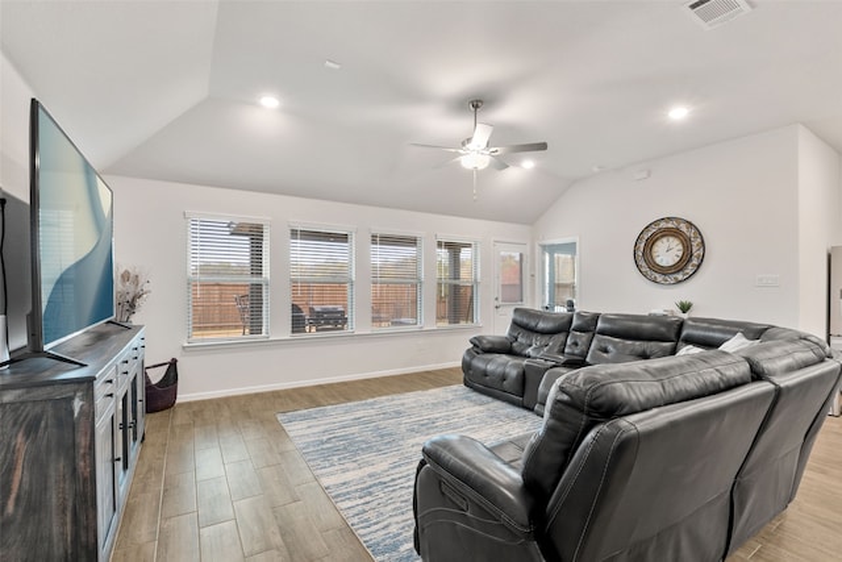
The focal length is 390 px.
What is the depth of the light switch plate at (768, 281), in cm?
422.7
